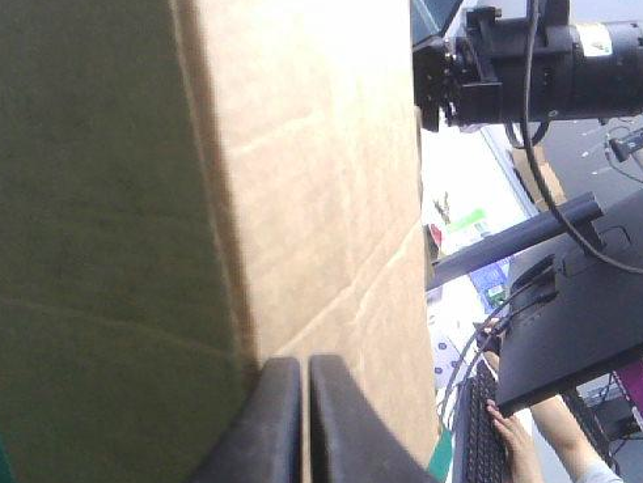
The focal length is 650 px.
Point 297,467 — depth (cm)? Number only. 10.0
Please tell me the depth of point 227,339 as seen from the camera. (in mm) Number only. 110
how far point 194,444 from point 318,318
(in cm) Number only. 3.5
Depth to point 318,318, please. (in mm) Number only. 136
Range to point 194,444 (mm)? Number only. 124
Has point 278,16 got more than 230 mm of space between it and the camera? No
